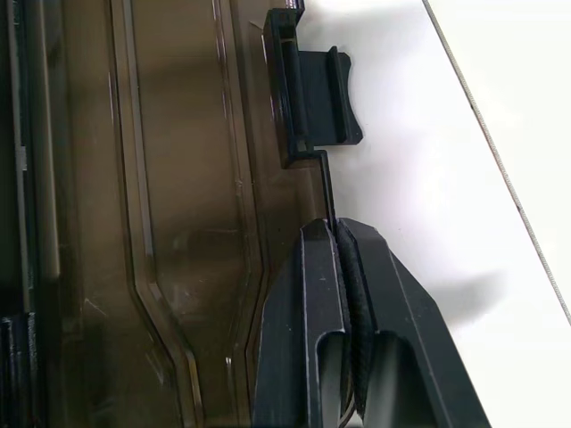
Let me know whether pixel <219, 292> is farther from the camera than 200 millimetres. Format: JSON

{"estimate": false}

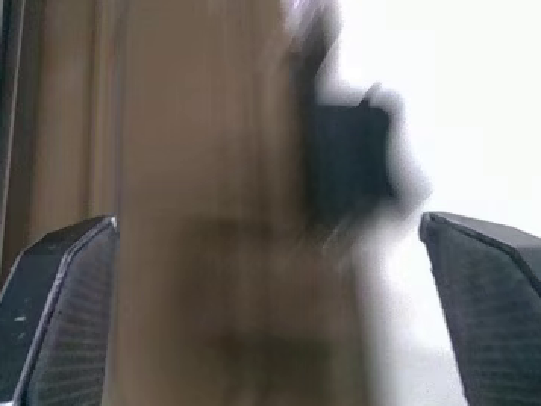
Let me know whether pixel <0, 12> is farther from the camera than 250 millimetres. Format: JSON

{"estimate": false}

